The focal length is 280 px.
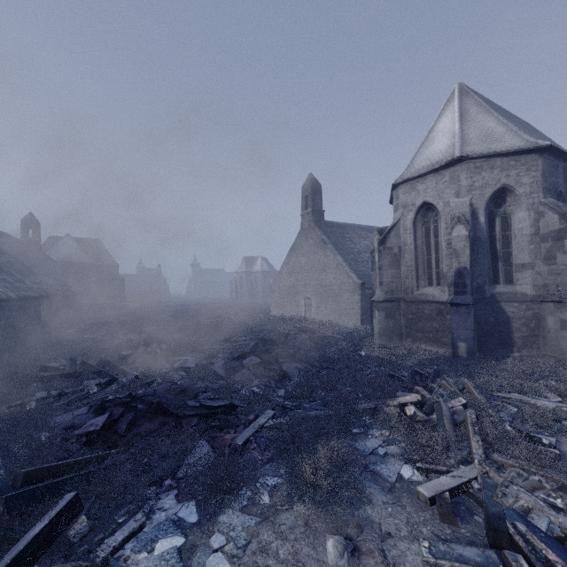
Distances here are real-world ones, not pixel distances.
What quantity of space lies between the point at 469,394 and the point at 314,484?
15.2ft

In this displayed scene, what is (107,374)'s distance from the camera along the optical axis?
881 cm

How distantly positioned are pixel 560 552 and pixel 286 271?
1012 inches

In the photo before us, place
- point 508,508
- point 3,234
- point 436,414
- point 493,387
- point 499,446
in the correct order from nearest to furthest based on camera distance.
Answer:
point 508,508 < point 499,446 < point 436,414 < point 493,387 < point 3,234

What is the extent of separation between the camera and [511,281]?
10586 millimetres

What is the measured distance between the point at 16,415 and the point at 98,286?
44259 mm

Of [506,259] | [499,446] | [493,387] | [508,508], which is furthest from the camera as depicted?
[506,259]

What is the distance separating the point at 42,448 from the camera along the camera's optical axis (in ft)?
15.4

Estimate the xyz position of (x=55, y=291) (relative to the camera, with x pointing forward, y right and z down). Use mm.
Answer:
(18609, -14975, 494)

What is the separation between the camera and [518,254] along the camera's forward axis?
1034cm

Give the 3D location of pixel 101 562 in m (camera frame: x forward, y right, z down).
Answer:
(3.01, -1.93, 2.96)

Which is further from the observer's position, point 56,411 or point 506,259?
point 506,259

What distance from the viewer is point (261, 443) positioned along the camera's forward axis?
516 cm

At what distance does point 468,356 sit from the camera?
374 inches

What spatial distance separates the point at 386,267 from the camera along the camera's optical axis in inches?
500

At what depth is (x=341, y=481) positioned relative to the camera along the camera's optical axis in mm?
4082

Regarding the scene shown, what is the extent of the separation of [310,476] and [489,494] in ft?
7.66

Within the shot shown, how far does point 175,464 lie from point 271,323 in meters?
19.0

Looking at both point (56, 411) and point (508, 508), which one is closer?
point (508, 508)

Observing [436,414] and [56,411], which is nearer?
[436,414]

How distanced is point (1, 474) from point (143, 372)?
16.5 feet

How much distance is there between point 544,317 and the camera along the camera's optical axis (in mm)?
9812

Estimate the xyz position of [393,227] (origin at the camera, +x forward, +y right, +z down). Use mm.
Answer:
(12680, 4933, -2516)
